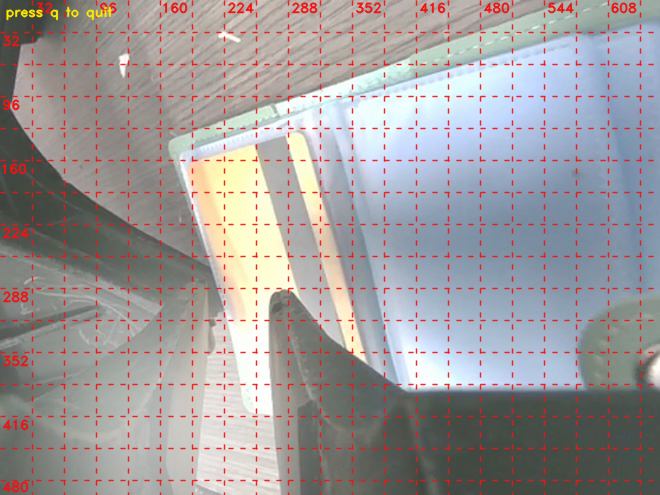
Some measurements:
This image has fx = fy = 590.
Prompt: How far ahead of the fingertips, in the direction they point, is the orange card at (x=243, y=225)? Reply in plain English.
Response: Projected onto the approach axis, the distance from the fingertips to the orange card at (x=243, y=225) comes to 0.038 m.

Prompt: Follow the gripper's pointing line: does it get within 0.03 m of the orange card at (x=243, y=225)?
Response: yes

